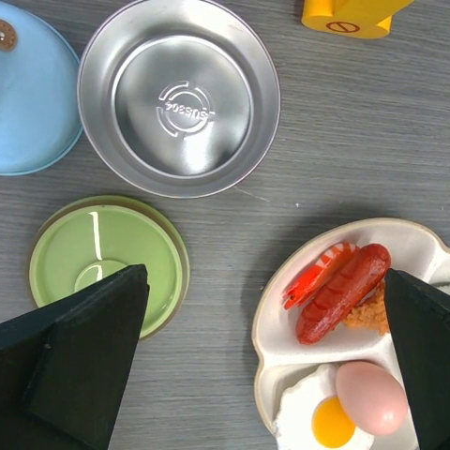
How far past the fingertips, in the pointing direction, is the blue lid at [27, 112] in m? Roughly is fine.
The blue lid at [27, 112]: 0.14 m.
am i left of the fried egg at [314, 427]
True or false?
True.
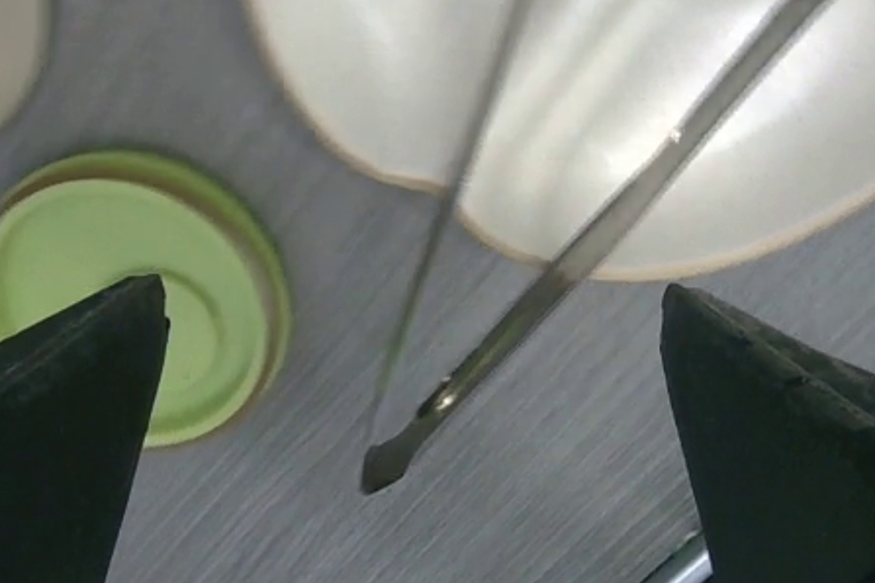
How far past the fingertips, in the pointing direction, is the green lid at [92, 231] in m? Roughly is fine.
The green lid at [92, 231]: 0.10 m.
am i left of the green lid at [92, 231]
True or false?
False.
